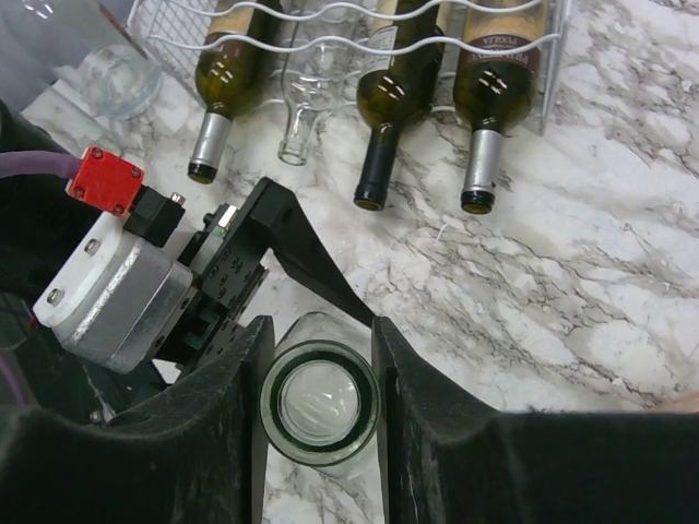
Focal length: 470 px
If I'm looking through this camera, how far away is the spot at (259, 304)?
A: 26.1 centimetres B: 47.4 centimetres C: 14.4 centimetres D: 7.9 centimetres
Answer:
B
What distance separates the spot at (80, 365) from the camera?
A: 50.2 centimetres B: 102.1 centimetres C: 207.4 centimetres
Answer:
A
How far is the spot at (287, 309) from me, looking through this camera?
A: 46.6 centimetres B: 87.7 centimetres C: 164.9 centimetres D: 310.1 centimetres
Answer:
A
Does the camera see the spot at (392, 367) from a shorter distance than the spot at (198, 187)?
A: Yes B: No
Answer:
A
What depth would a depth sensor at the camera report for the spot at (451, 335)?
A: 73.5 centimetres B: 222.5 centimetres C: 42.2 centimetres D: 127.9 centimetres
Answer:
C
